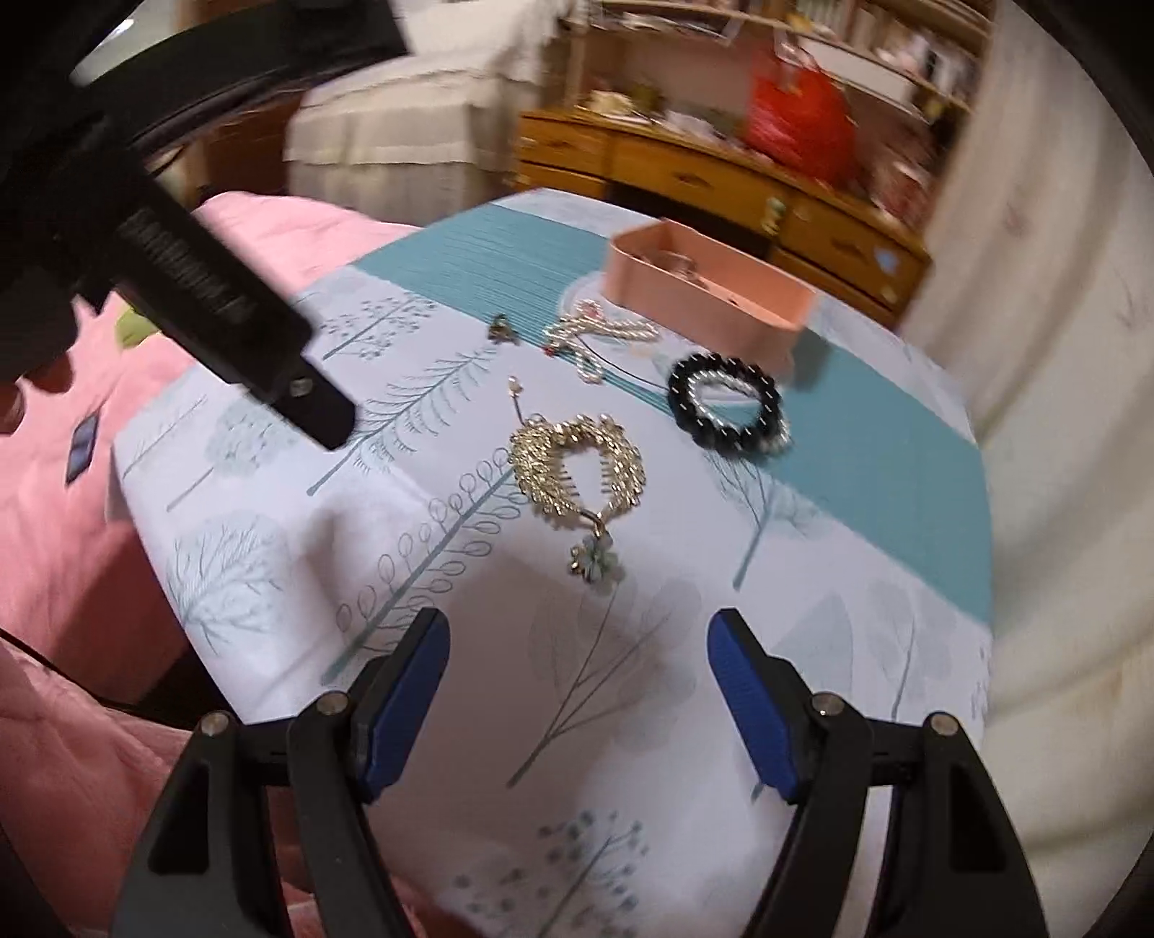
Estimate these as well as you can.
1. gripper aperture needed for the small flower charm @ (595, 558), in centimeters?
roughly 2.3cm
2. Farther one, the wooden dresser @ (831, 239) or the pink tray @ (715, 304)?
the wooden dresser
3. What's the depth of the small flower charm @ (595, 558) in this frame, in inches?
roughly 8.3in
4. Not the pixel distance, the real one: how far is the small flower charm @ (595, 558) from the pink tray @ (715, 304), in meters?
roughly 0.213m
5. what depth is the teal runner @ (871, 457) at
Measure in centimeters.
roughly 28.1cm
